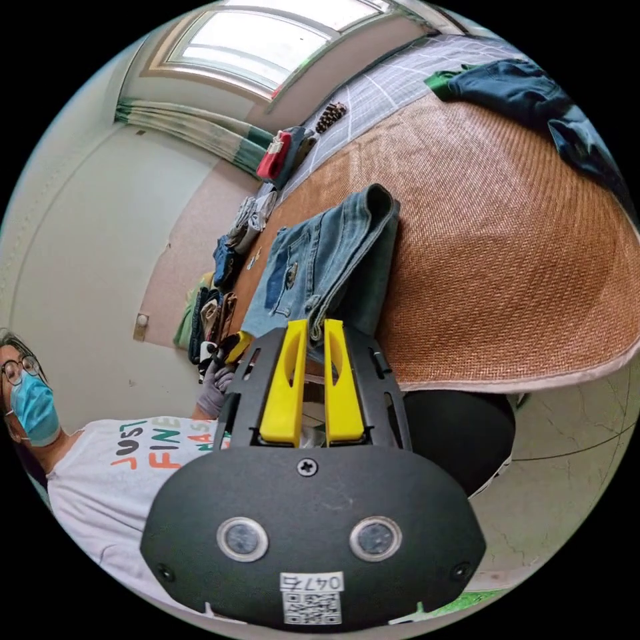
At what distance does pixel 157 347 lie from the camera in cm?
154.9

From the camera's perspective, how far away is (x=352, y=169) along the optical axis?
1.681 ft

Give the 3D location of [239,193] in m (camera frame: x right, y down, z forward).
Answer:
(-1.173, -1.867, 2.095)

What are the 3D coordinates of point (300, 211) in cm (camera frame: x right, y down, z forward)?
(-9.8, -50.1, 72.5)

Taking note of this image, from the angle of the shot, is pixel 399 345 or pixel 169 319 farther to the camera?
pixel 169 319

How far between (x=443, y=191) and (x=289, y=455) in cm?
43.0

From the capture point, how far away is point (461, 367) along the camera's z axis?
199 mm

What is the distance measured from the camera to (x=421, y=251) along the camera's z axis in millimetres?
278

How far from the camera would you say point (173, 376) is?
164.3 centimetres

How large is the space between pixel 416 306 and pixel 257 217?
1.32m

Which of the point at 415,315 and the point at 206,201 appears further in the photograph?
the point at 206,201

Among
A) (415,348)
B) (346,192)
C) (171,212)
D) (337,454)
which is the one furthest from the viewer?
(171,212)

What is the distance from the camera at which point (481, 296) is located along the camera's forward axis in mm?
195

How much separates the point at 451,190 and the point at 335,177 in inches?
19.88

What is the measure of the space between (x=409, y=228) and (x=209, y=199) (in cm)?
269.9

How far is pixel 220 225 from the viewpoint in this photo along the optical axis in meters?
1.96

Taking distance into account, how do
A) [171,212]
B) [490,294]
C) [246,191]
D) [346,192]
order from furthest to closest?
[246,191] > [171,212] > [346,192] > [490,294]

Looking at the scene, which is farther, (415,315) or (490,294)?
(415,315)

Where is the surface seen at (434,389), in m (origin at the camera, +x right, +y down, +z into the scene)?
(0.148, 0.081, 0.217)

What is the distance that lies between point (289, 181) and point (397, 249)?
1.10 meters

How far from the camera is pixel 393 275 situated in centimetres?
31.1

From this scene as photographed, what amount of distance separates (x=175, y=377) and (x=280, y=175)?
214.4 cm

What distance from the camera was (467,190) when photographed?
21.7cm
